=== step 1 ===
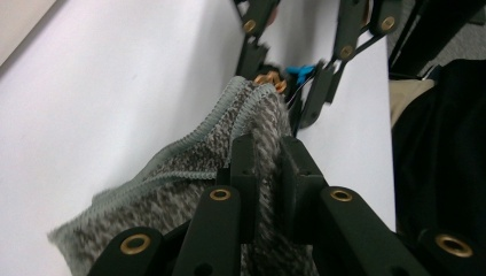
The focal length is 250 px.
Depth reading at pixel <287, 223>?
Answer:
Approx. 0.086 m.
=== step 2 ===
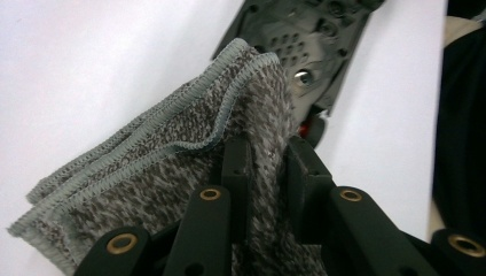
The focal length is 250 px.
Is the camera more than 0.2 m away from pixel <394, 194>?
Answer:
No.
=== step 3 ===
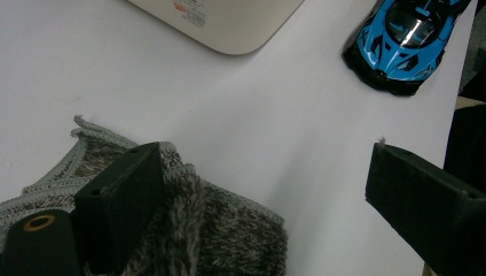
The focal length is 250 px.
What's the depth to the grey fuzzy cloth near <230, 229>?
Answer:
Approx. 0.125 m.
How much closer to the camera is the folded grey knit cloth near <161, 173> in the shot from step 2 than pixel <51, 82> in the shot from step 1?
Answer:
0.072 m.
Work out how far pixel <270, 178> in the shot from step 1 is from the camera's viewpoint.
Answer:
Approx. 0.094 m.
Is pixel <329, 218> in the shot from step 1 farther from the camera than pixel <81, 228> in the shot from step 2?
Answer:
No.
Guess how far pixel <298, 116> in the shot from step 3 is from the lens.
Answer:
Approx. 0.190 m.
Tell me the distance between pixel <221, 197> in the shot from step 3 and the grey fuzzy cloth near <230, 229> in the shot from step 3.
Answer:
Approx. 0.016 m.
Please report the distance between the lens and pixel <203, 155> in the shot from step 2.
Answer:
Approx. 0.121 m.
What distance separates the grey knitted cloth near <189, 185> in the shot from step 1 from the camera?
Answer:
Approx. 0.134 m.
